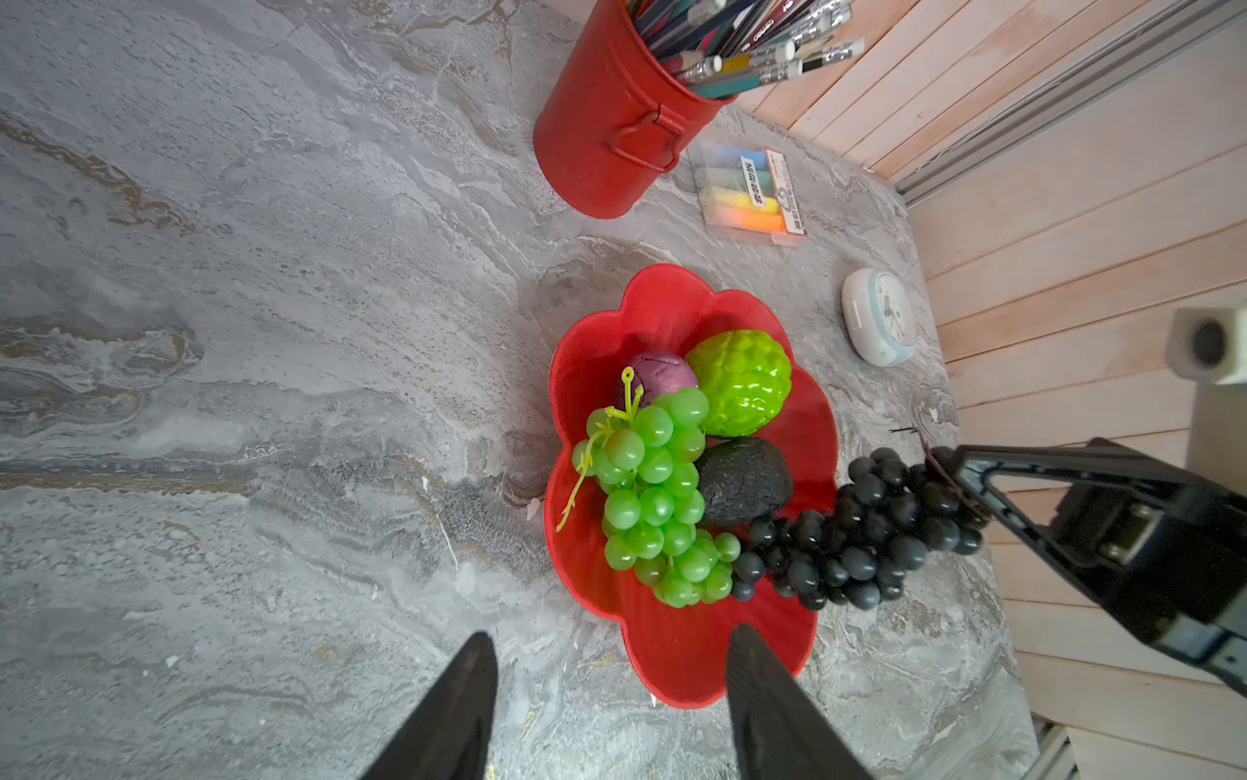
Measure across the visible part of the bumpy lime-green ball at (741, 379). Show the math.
True span ≈ 6.5 cm
Edges: (731, 331), (754, 433)
Span in pixels = √((754 − 731)² + (433 − 331)²) = 105 px
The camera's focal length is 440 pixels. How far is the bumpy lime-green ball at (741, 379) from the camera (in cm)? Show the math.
Distance from the camera = focal length × true span ÷ span in pixels = 440 × 6.5 ÷ 105 = 27.2 cm
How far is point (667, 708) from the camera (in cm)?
27.9
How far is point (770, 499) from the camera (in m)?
0.29
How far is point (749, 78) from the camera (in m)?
0.22
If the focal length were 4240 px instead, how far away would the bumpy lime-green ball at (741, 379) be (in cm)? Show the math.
Distance from the camera = focal length × true span ÷ span in pixels = 4240 × 6.5 ÷ 105 = 262.5 cm
